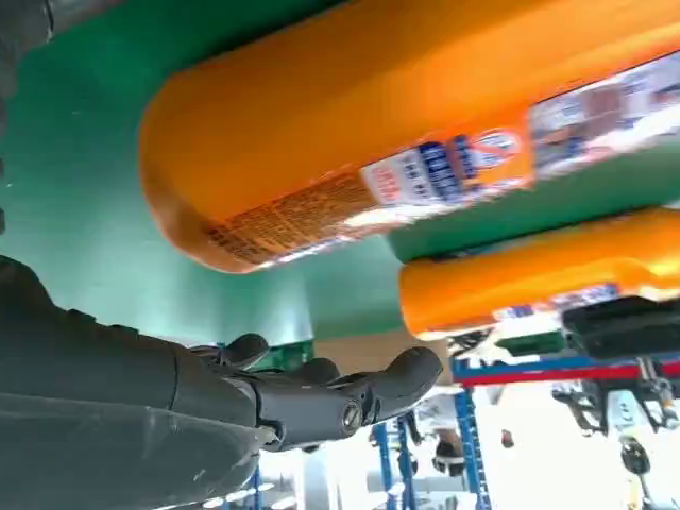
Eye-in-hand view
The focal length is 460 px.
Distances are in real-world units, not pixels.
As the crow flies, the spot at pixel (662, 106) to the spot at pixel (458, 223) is 24.9 cm.
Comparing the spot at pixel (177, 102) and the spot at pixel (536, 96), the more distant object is the spot at pixel (177, 102).
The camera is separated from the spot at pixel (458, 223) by 38.5 cm.
